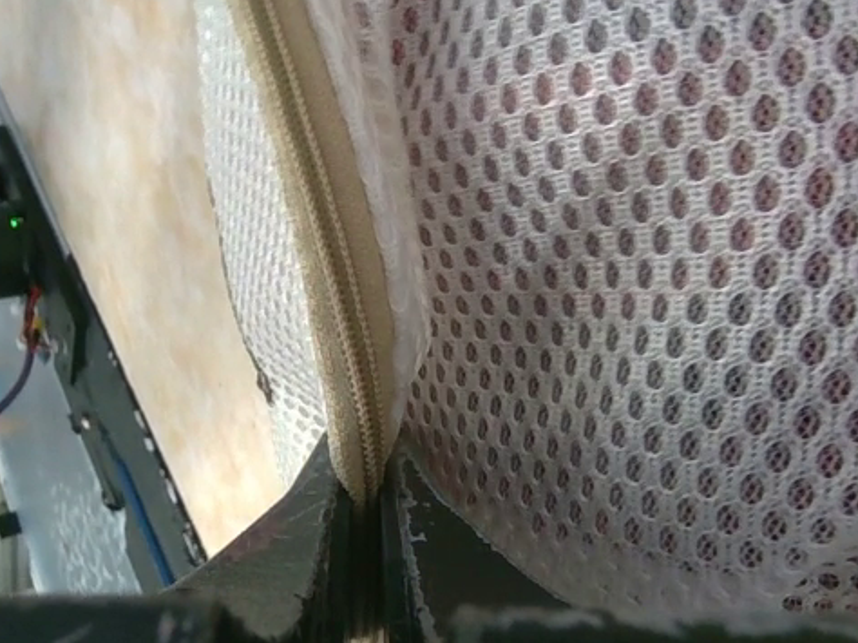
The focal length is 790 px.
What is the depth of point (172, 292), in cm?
36.0
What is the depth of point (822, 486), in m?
0.103
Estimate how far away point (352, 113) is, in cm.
10.5
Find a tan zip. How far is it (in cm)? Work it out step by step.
Location: (337, 250)
Edge pixels: (285, 198), (361, 179)
Size in pixels = √((361 - 285)² + (198 - 179)²) = 78 px
True size ≈ 1.0 cm
Distance from the camera = focal length · true size / size in pixels = 790 · 1.0 / 78 = 10.1 cm
